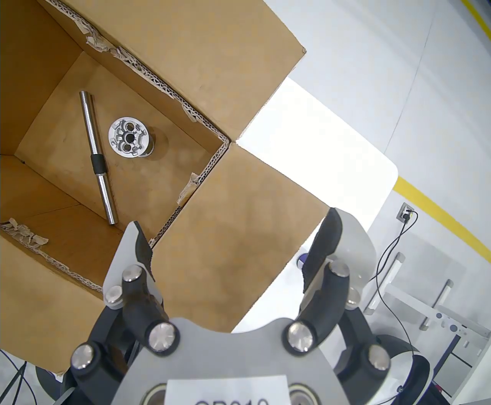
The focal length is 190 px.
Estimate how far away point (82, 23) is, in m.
0.162
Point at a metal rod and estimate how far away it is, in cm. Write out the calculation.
Position in the image: (99, 166)
Opposite edges: (83, 91), (111, 224)
Apparent size = √((111 − 83)² + (224 − 91)²) = 136 px
Actual size ≈ 23.2 cm
Distance from the camera = focal length × actual size ÷ apparent size = 190 × 23.2 ÷ 136 = 32.4 cm
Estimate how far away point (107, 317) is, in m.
0.073
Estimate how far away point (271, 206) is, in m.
0.195
